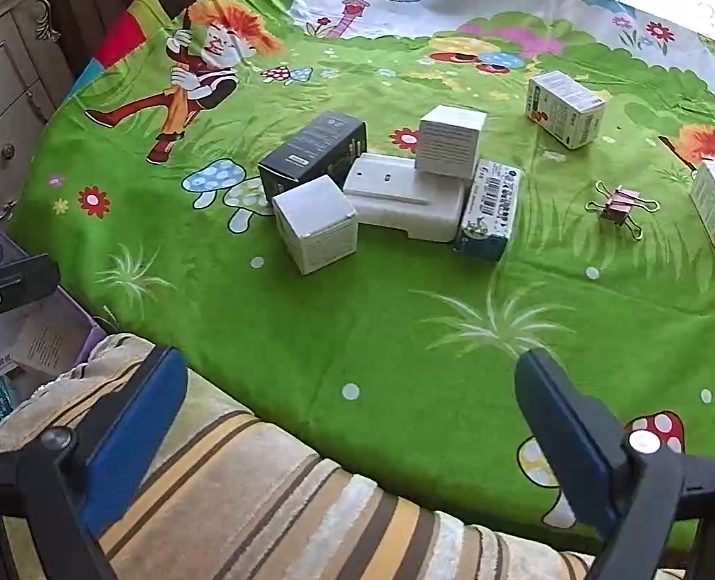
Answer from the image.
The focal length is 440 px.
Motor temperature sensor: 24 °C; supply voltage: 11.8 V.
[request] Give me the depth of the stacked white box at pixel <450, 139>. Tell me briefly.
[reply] It's roughly 27.0cm from the lens.
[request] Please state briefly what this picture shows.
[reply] The picture shows several small boxes and a binder clip on a green cloth with cartoon designs, viewed from behind a pair of gripper fingers.
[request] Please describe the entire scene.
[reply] A surface is covered with a bright green cloth printed with mushrooms, flowers, grass and a cartoon figure with orange hair. A cluster of white, black and blue-and-white boxes lies around a white plastic object, while another box and a pink binder clip rest to the right. Two gripper fingers with blue pads extend into the foreground above a striped fabric.
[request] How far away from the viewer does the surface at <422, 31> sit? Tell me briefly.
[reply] About 49.3cm.
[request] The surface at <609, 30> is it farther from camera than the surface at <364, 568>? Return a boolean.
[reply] true
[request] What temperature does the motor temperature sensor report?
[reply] The motor temperature sensor reports 24 °C.
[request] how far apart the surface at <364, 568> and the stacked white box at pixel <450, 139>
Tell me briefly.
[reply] The distance is about 24.9cm.
